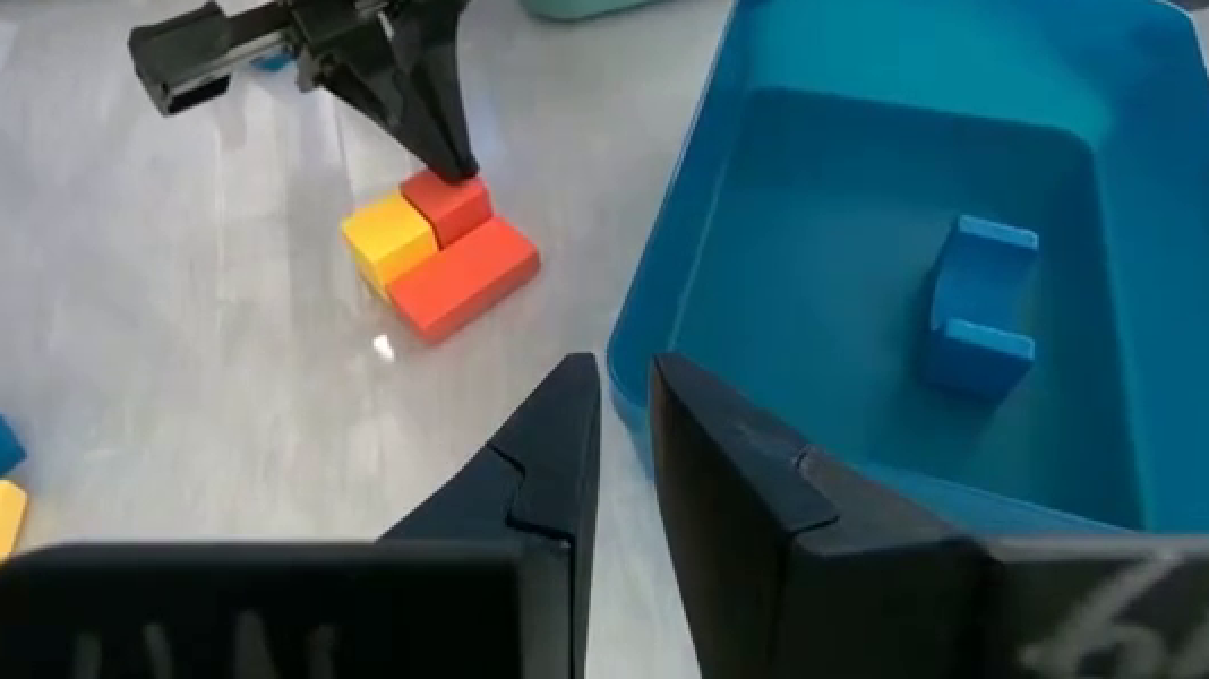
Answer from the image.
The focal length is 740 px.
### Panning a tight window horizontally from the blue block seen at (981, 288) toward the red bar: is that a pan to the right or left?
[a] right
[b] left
[b]

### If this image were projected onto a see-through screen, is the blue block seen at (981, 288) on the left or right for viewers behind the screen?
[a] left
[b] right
[a]

